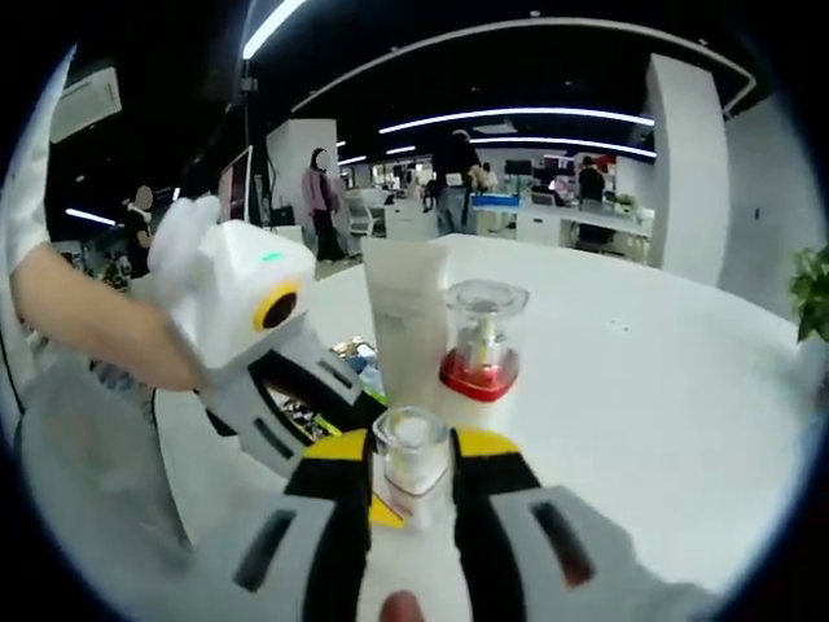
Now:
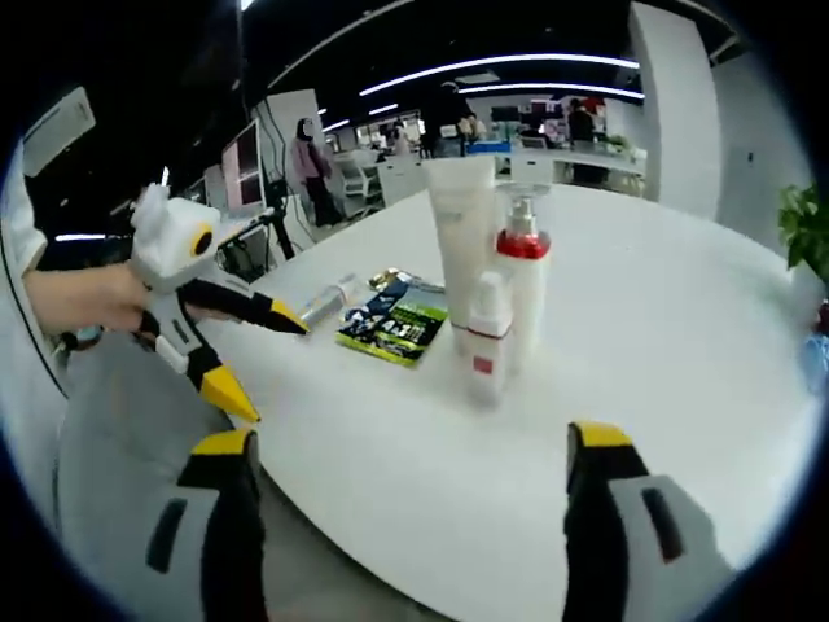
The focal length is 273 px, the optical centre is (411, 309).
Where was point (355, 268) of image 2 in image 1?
[322, 329]
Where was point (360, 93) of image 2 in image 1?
[380, 131]
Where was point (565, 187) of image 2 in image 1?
[565, 251]
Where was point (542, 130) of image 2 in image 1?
[552, 186]
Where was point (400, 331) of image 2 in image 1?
hidden
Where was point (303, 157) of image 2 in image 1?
[314, 188]
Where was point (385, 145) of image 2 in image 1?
[398, 187]
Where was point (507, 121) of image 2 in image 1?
[519, 174]
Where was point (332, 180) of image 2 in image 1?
[339, 216]
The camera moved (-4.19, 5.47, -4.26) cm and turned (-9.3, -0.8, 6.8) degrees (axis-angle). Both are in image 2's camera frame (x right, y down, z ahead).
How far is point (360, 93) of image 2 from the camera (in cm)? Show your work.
In image 1: (380, 131)
Lens distortion: too large to triangulate
Estimated depth ≈ 397.3 cm
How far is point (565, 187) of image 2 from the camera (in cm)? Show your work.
In image 1: (565, 251)
Lens distortion: too large to triangulate
Estimated depth ≈ 83.1 cm
